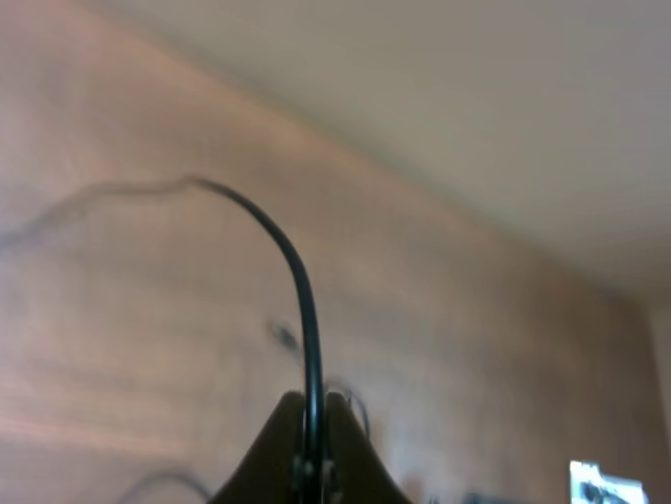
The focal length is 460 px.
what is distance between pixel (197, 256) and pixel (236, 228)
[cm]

6

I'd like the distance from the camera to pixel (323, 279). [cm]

53

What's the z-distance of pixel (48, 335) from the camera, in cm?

35

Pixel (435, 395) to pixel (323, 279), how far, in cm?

21

